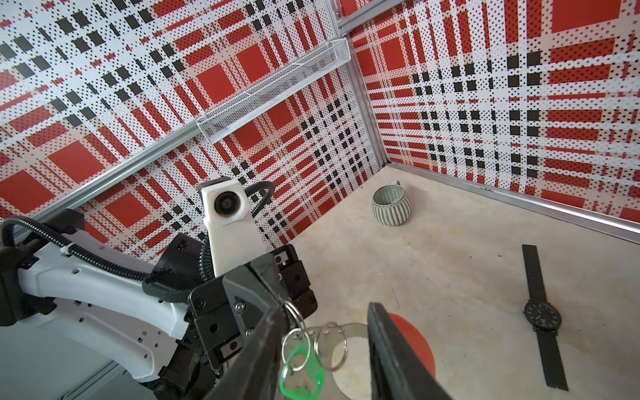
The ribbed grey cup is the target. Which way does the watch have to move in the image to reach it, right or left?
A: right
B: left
B
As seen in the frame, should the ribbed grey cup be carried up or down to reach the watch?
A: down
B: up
A
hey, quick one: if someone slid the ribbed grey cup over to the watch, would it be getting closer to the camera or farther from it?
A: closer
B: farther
A
